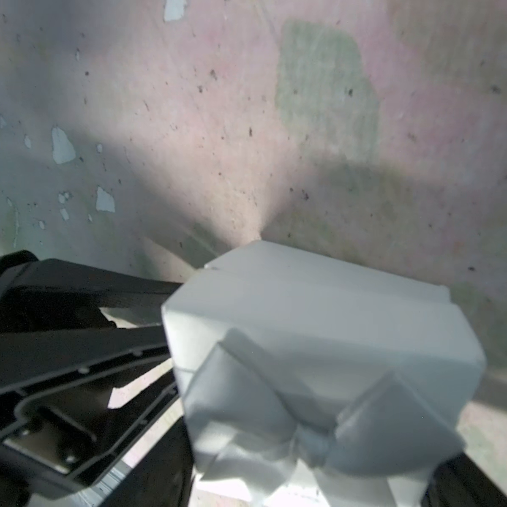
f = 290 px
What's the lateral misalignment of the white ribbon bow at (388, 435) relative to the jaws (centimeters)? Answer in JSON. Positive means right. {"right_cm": 2.1}
